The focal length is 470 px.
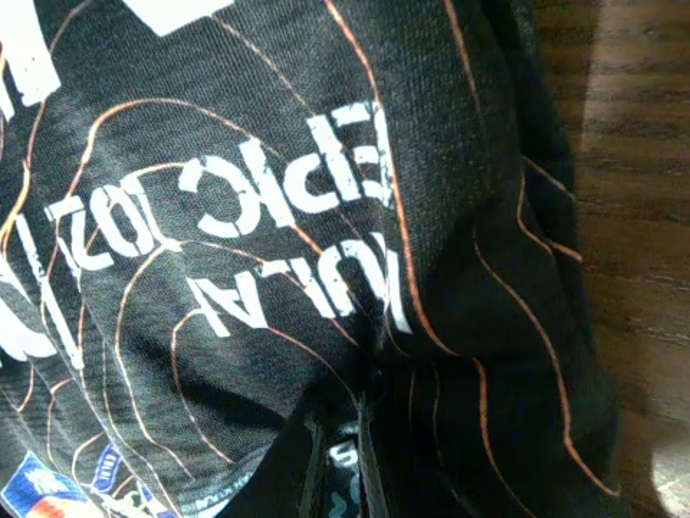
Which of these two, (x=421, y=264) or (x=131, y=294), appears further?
(x=131, y=294)

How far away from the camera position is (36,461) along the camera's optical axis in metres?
0.145

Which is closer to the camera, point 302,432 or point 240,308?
point 302,432

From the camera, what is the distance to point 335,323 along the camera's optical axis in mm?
96

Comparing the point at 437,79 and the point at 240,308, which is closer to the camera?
the point at 437,79

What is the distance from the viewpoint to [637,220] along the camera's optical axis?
2.64 inches

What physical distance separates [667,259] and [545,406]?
0.029 m

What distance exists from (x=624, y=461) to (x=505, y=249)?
42 mm

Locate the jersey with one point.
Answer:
(245,216)

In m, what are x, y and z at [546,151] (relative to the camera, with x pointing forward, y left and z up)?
(0.075, -0.032, 0.017)

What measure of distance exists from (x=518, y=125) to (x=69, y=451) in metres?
0.152

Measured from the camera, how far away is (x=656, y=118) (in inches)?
2.44

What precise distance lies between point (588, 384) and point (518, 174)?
36 mm

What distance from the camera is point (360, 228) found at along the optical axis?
0.089m

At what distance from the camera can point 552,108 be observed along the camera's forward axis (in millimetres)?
73

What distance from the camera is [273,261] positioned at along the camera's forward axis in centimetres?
9.8

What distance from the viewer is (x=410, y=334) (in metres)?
0.086

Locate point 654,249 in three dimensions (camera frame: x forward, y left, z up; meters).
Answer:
(0.067, -0.045, 0.001)
